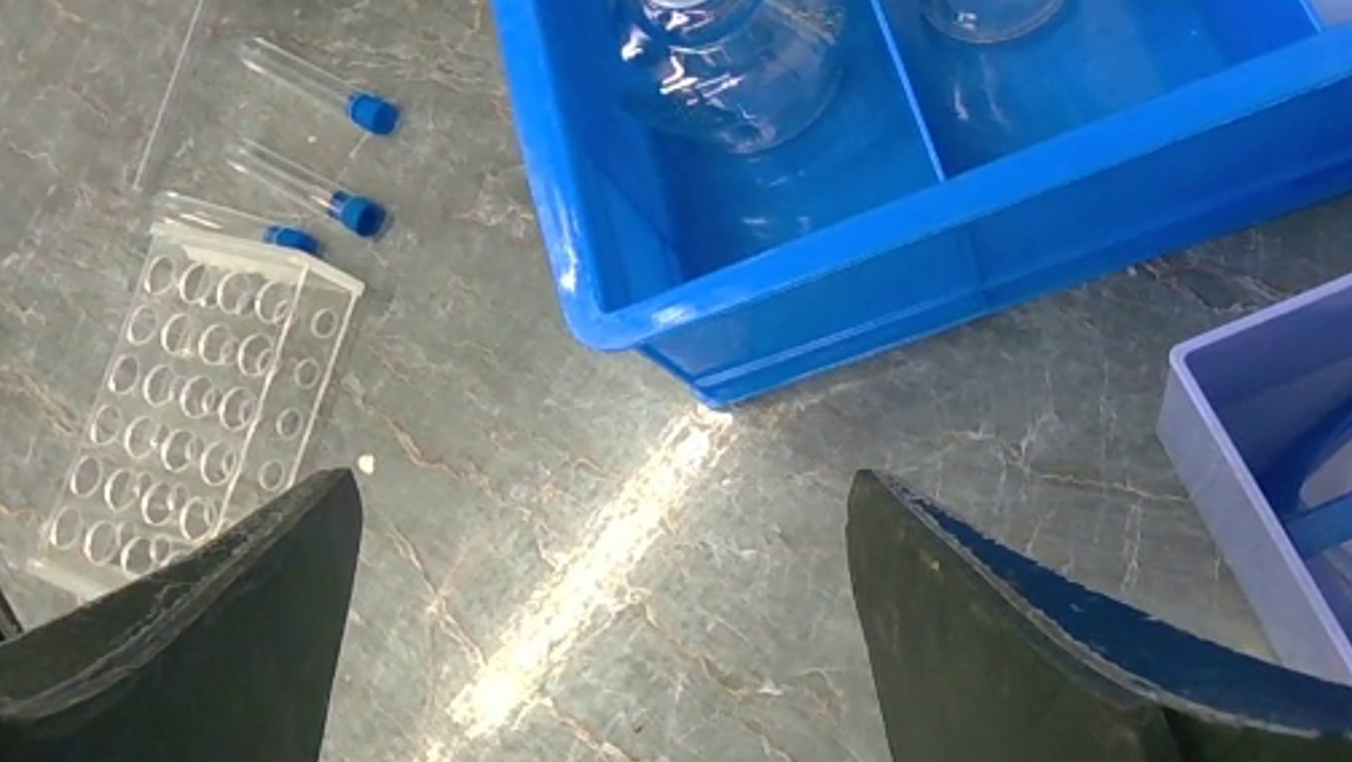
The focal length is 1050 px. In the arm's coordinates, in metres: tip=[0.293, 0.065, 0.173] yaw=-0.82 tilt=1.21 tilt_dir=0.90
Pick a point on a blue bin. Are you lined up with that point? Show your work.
Blue bin: at (1184, 108)
Spot straight below the gripper: (818, 601)
Gap right in the picture ≈ 0.095 m
Gap up in the picture ≈ 0.084 m
Picture right, in the arm's axes = (cos(yaw), sin(yaw)) = (cos(-0.82), sin(-0.82)) = (0.682, -0.731)
Picture up, in the arm's axes = (-sin(yaw), cos(yaw)) = (0.731, 0.682)
Move = gap right × picture right + gap up × picture up = 0.095 × (0.682, -0.731) + 0.084 × (0.731, 0.682) = (0.126, -0.012) m
Goal = tip + move = (0.293, 0.065) + (0.126, -0.012) = (0.419, 0.053) m
Length of the move = √(0.126² + (-0.012)²) = 0.127 m
Lined up (within 0.02 m)? 0.127 ≥ 0.02, so no
